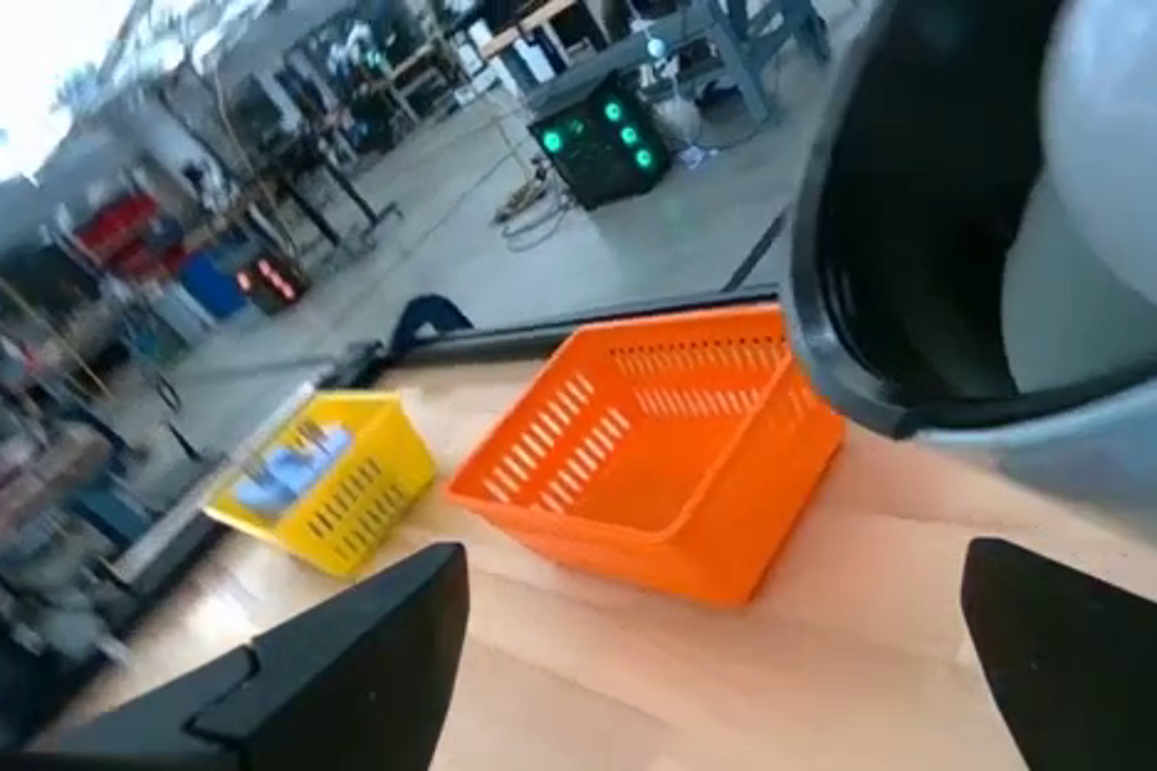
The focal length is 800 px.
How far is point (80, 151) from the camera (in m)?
3.786
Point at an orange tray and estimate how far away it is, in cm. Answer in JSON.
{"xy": [653, 458], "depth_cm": 37.7}
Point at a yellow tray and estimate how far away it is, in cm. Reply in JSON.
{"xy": [334, 483], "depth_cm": 45.8}
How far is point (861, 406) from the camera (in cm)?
8.7
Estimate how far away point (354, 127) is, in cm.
438.5
